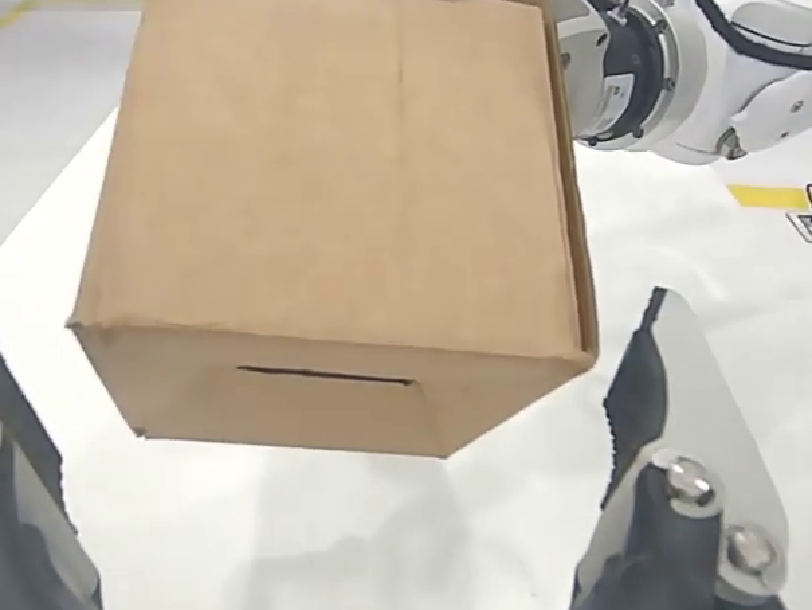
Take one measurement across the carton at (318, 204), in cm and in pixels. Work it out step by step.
Actual span ≈ 7.8 cm
Endpoints: (97, 212), (579, 196)
Span in pixels = √((579 − 97)² + (212 − 196)²) = 482 px
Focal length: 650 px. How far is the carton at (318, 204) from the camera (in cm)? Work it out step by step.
Depth = focal length × actual span ÷ span in pixels = 650 × 7.8 ÷ 482 = 10.5 cm
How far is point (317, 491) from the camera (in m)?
0.326
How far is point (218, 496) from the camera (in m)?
0.323
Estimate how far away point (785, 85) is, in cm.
29.8
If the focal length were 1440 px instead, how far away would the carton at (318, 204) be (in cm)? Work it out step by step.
Depth = focal length × actual span ÷ span in pixels = 1440 × 7.8 ÷ 482 = 23.3 cm
